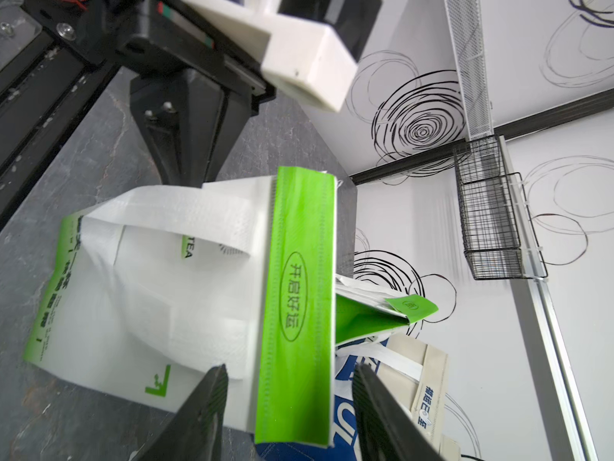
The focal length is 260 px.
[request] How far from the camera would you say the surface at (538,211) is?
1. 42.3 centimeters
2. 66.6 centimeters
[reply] 2
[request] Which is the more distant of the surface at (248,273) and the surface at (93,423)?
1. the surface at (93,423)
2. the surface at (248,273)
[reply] 1
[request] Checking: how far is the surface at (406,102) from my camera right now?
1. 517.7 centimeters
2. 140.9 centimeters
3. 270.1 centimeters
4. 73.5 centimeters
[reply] 4
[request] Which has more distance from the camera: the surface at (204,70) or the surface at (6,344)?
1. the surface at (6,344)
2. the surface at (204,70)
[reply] 1
